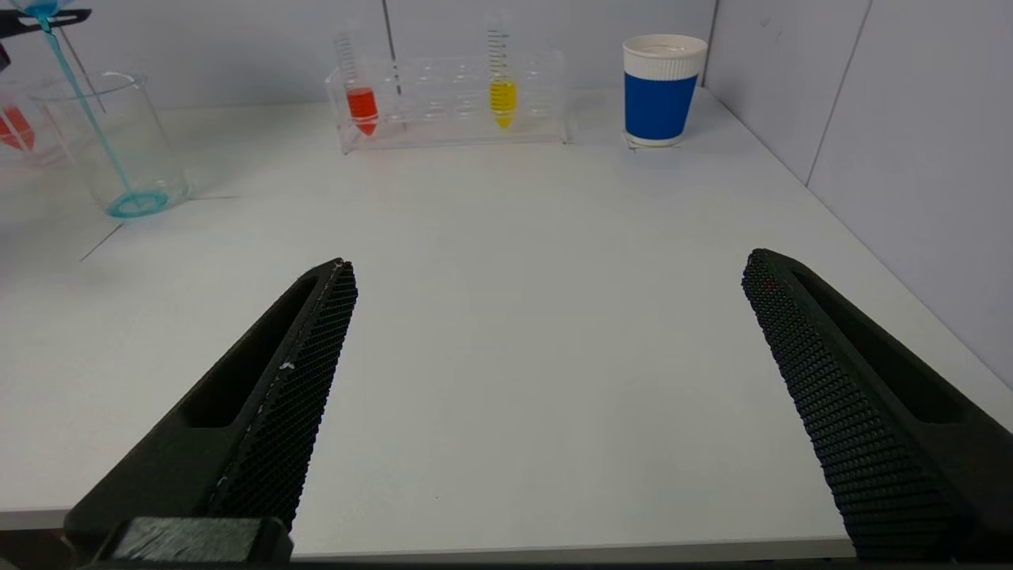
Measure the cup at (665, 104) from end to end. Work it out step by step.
Physical span: about 10.9 cm
Endpoints: (665, 34), (665, 146)
Span in pixels = 146 - 34 = 112 px
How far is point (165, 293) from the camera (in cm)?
36.0
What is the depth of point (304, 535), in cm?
21.8
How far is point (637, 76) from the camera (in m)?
0.479
